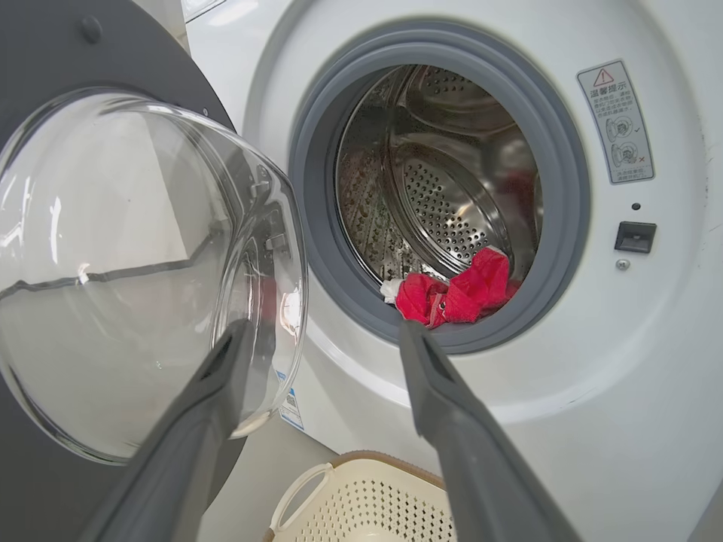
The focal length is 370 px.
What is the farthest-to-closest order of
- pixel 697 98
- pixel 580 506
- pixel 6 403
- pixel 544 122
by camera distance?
1. pixel 580 506
2. pixel 544 122
3. pixel 697 98
4. pixel 6 403

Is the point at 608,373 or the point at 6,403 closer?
the point at 6,403

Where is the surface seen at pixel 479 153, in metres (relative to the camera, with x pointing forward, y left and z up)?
(0.640, -0.194, 0.195)

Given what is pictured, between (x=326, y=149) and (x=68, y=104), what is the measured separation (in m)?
0.308

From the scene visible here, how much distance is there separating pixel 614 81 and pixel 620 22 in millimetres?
35

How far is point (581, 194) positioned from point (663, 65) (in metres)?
0.092

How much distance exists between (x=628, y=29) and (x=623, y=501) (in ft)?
1.268

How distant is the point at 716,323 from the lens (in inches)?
10.42

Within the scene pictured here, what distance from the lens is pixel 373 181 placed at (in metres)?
0.712

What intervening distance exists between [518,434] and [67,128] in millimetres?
459

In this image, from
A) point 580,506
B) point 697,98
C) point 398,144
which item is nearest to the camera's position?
point 697,98

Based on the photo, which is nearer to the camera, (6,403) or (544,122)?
(6,403)

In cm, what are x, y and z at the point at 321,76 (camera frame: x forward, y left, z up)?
(38.1, 4.1, 20.4)

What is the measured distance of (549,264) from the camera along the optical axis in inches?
12.88

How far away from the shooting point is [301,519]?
0.442 metres

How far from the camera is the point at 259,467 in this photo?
0.655 metres

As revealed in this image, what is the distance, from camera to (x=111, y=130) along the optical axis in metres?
0.214

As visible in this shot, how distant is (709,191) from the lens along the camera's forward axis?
0.790 ft

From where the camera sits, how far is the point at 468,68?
301mm

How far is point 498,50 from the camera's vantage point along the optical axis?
28.8 centimetres

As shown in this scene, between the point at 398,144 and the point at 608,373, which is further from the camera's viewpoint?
the point at 398,144

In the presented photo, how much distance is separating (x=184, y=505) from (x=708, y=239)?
319mm

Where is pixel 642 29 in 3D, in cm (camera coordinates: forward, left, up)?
(23.2, -16.9, 14.5)
